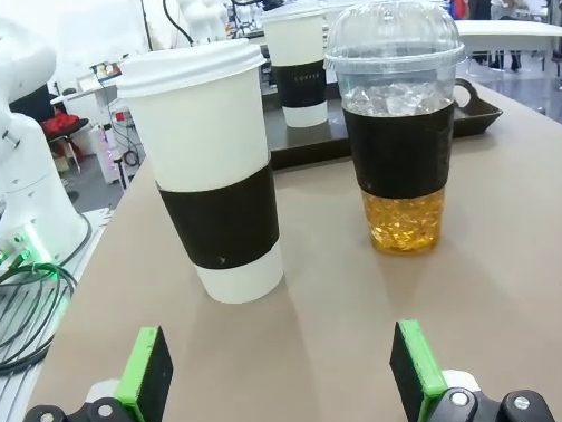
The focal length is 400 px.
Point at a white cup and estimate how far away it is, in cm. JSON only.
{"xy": [216, 185], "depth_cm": 22.1}
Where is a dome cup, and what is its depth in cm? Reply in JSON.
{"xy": [403, 142], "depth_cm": 24.3}
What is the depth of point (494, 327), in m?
0.221
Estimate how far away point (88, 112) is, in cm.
319.4
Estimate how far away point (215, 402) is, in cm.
20.0
